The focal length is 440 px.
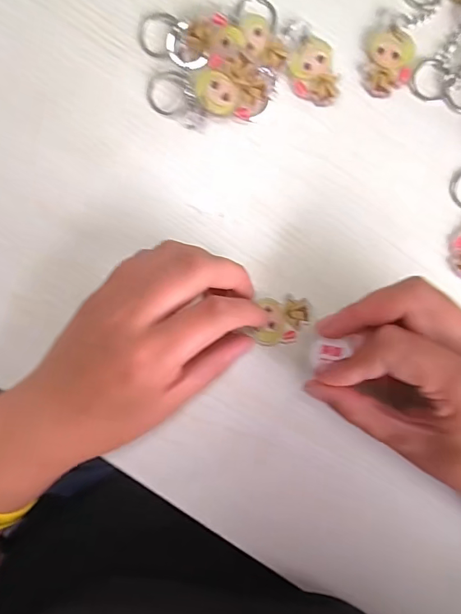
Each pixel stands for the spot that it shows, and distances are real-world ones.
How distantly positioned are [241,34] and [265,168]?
0.077m

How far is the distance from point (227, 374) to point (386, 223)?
5.21 inches

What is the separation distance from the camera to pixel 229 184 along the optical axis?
0.867 ft

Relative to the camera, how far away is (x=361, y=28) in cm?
26.4

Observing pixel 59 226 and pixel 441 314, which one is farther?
pixel 59 226

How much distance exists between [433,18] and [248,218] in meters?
0.164

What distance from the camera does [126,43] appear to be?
264mm

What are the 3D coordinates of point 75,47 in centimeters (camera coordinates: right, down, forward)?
(-9.3, -15.5, 26.3)

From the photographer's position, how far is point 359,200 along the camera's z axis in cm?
26.8

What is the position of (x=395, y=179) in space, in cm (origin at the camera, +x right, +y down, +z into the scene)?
(10.0, -7.7, 26.6)

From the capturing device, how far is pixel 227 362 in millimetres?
249

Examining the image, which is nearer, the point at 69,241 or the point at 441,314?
the point at 441,314

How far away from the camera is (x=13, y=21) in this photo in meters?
0.263

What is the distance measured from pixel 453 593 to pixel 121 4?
0.403m

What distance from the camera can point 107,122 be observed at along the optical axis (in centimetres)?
26.2

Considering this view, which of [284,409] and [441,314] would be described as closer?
[441,314]

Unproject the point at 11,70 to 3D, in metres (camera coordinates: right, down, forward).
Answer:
(-0.131, -0.142, 0.264)

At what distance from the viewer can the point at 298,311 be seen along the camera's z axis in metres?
0.260

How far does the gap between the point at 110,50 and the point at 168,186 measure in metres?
0.089

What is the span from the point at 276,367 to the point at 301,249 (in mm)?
72

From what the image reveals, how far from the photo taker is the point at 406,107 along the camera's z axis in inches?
10.43
